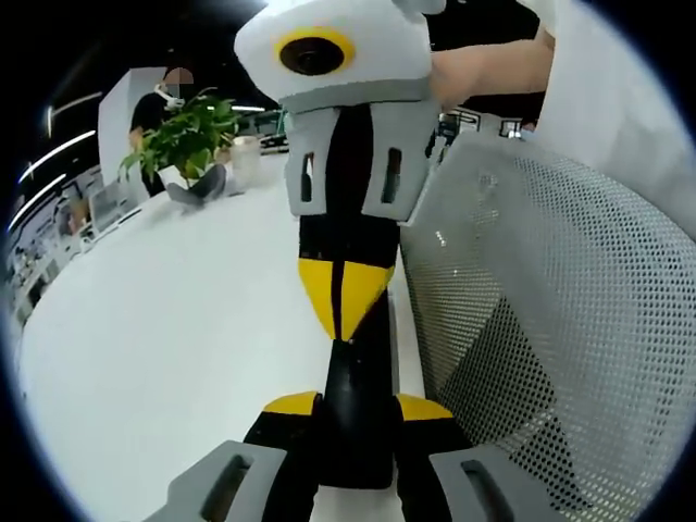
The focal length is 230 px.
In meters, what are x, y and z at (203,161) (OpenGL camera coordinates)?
(-0.405, 0.311, -0.431)

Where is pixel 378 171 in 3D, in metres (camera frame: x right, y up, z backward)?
(0.008, 0.050, -0.096)

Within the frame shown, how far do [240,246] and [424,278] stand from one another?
235 mm

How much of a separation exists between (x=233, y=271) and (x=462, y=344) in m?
0.242

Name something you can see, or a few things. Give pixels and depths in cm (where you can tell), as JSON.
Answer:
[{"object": "white table", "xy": [175, 327], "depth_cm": 16.0}, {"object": "white sleeve", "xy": [608, 98]}]

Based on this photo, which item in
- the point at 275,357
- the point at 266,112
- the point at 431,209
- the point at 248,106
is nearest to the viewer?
the point at 275,357

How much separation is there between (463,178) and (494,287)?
130mm

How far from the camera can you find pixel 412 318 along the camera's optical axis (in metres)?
0.182

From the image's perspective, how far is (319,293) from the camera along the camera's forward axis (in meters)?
0.117

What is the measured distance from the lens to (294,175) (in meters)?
0.106

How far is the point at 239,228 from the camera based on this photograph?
0.323 m

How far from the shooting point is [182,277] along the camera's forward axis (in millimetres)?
220

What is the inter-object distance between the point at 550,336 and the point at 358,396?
4.71 inches

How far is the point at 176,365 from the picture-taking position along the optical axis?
0.427ft

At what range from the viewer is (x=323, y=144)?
98mm

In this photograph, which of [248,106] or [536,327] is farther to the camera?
[248,106]

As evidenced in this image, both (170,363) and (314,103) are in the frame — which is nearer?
(314,103)

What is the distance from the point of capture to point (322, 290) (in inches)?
4.59
